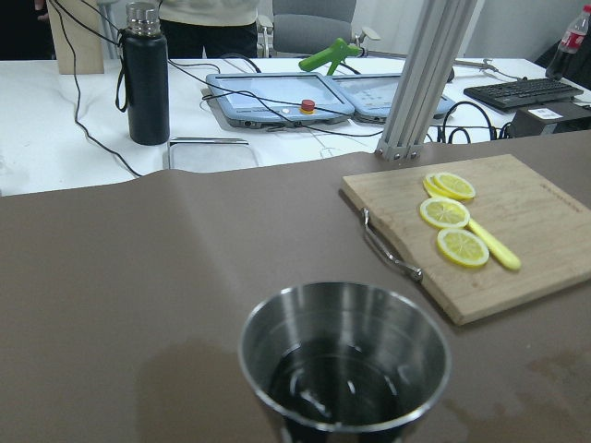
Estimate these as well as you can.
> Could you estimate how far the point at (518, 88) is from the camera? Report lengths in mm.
1302mm.
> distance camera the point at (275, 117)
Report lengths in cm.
87.8cm.
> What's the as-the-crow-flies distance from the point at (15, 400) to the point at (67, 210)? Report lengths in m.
0.214m.
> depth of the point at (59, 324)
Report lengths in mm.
351mm.
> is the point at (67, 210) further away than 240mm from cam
Yes.
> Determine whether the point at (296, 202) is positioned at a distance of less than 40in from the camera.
Yes.
